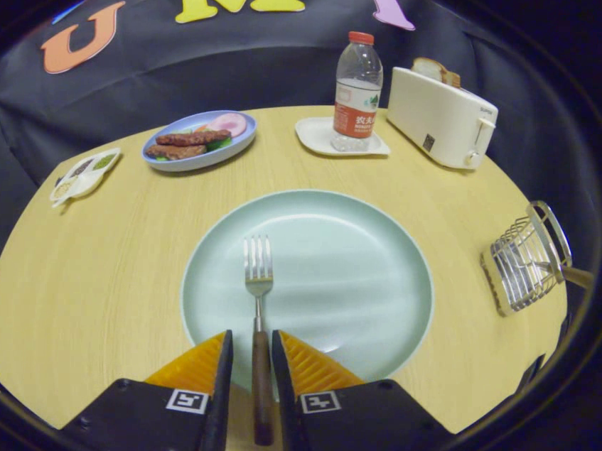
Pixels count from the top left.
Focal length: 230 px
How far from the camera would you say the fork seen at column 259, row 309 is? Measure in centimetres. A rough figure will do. 17 cm
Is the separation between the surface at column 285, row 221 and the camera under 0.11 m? no
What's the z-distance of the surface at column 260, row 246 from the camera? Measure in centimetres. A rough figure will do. 22 cm
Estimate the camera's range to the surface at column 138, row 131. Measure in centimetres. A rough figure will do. 51 cm
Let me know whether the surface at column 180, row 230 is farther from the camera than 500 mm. no
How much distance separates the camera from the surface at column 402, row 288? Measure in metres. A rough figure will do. 0.19 m
